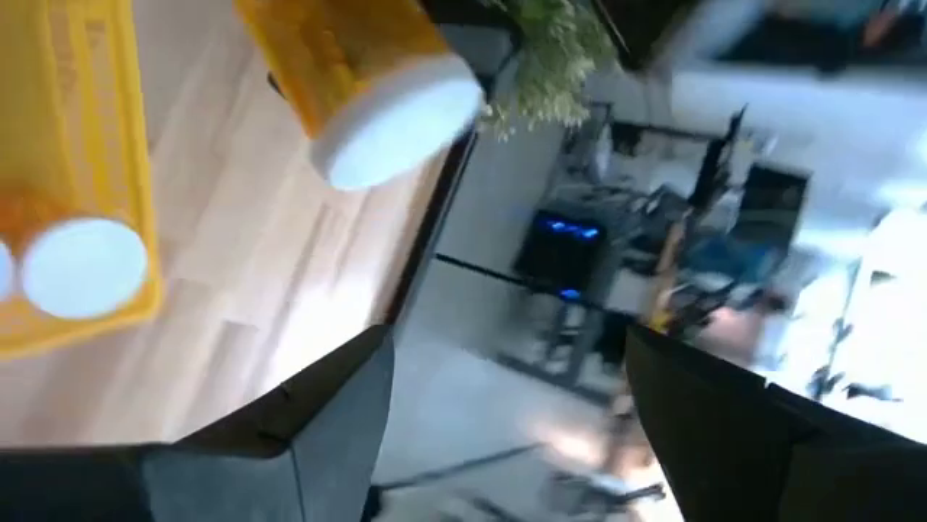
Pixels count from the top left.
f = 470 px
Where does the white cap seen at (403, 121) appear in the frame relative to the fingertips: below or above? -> above
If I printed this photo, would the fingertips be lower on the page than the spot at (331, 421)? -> no
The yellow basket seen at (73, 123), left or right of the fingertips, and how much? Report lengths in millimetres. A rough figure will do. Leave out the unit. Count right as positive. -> -207
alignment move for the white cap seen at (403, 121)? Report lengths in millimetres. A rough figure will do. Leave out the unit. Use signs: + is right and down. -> -26, -48
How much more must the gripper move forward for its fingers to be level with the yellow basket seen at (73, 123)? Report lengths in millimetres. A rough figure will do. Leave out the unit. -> 141
